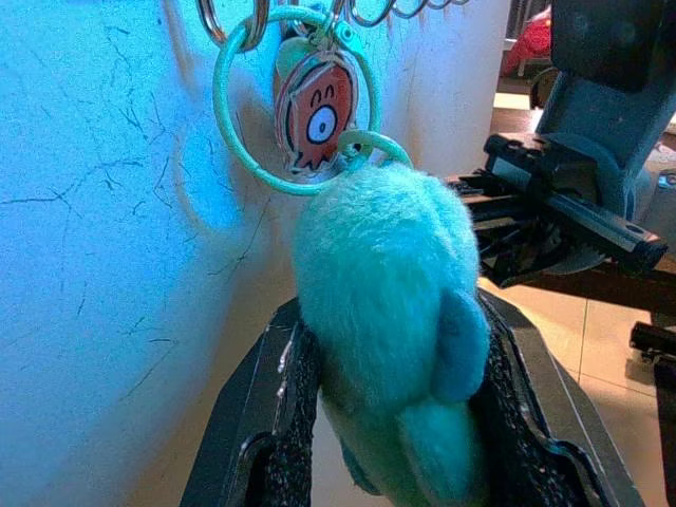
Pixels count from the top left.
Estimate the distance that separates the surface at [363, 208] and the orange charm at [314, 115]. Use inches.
Approx. 1.7 in
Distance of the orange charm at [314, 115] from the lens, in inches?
Approx. 4.4 in
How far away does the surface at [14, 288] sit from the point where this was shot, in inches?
Approx. 2.9 in
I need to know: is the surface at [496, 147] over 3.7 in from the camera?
Yes
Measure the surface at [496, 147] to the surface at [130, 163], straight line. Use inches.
Approx. 5.2 in
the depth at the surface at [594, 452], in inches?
Approx. 2.4 in
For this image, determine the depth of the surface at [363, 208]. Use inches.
Approx. 3.2 in
